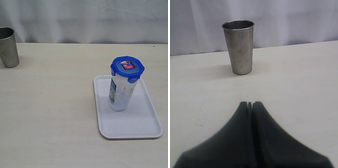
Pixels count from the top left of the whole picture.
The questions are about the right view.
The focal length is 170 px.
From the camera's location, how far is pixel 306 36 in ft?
2.252

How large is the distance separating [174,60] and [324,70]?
51.2 centimetres

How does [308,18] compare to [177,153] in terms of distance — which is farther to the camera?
[308,18]

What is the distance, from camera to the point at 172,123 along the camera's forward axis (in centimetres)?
37.2

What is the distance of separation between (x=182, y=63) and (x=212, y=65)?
112 mm

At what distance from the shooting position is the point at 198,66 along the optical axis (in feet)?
1.881

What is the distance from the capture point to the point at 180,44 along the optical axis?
633 millimetres

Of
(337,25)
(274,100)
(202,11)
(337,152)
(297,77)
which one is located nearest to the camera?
(337,152)

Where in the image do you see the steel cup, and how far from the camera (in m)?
[239, 47], 0.457 m

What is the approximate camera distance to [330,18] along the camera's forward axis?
0.656 metres

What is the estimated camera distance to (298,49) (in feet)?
2.095

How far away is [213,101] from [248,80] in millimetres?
118

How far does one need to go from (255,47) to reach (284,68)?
7.84 inches

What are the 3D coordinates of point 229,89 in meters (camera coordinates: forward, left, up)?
(0.460, 0.065, -0.013)

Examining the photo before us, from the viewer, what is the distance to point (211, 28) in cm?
61.5

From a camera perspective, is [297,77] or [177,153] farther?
[297,77]

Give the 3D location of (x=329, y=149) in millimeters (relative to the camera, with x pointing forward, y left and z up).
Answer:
(301, -128, -111)

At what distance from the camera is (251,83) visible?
474 millimetres
